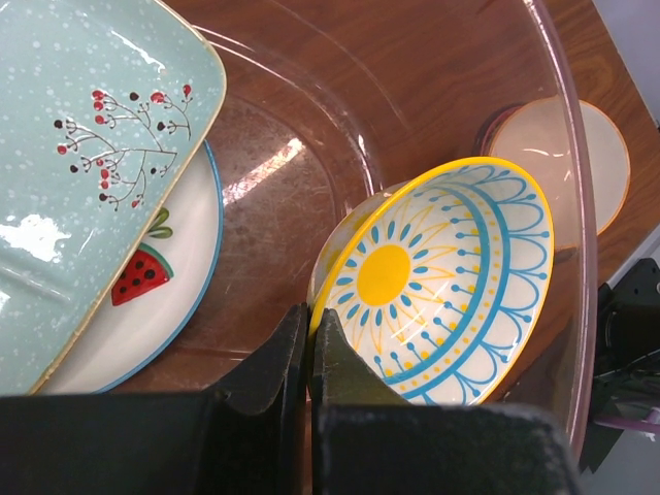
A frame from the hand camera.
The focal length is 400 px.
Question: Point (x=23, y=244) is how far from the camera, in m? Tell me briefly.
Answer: Roughly 0.192 m.

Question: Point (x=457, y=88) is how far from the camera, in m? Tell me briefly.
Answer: Roughly 0.379 m.

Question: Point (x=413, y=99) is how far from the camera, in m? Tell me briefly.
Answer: Roughly 0.359 m.

